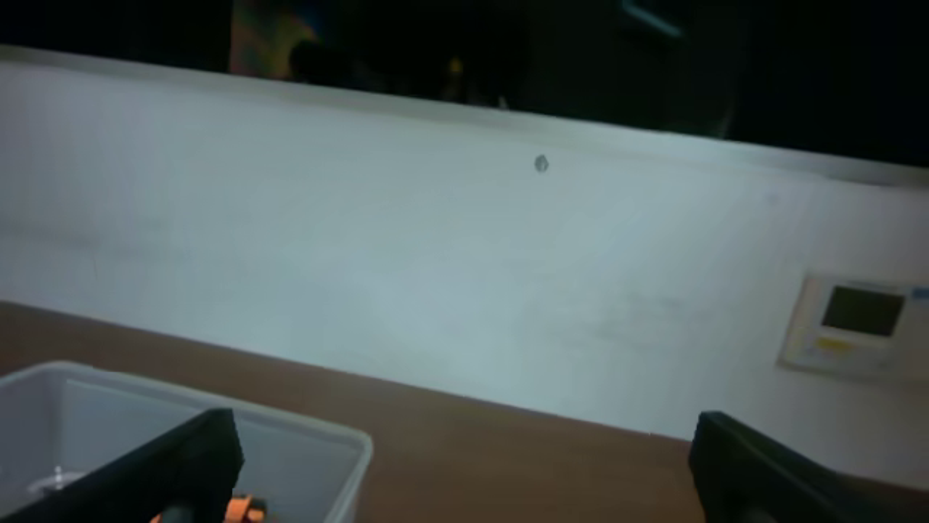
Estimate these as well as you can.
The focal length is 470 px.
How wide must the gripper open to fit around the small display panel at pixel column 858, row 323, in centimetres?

~5.2 centimetres

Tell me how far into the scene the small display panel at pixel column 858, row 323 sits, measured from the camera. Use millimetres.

~577 millimetres

